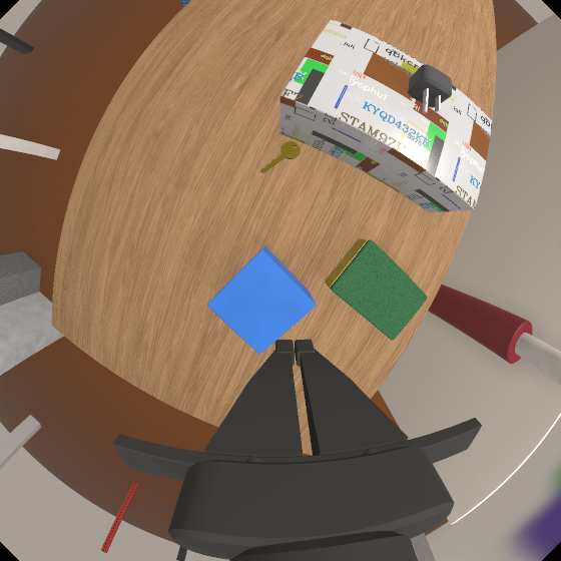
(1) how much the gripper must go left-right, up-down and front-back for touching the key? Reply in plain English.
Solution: Move 0 cm left, 16 cm up and 13 cm forward.
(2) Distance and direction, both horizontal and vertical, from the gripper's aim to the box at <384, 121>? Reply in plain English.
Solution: 8 cm right and 17 cm up in the gripper's frame.
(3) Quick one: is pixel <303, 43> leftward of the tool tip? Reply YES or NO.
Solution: NO
